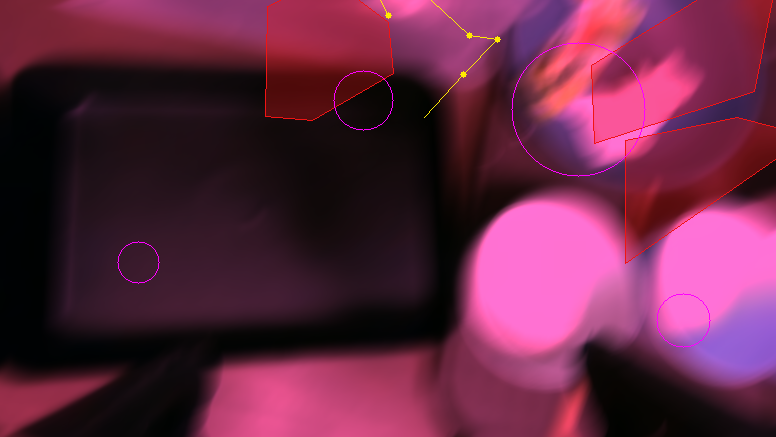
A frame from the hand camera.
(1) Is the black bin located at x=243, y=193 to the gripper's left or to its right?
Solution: Left.
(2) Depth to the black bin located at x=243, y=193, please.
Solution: 11.1 inches, roughly.
